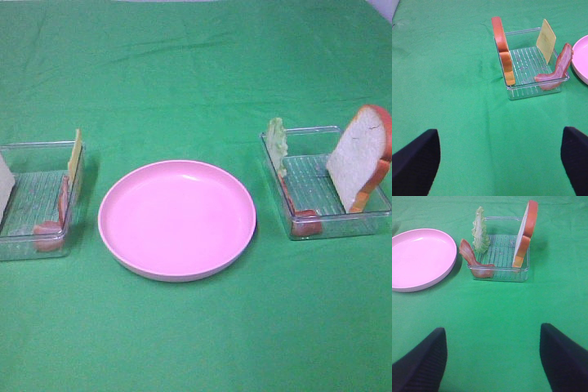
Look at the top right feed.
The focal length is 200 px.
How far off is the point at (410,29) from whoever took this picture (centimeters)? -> 66.7 cm.
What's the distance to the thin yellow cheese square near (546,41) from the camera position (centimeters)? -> 49.0 cm.
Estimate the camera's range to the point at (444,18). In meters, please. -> 0.690 m.
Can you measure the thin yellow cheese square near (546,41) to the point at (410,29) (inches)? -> 17.5 in.
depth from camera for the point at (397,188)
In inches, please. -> 3.0 in.
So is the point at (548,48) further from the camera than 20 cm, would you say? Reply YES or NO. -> YES.
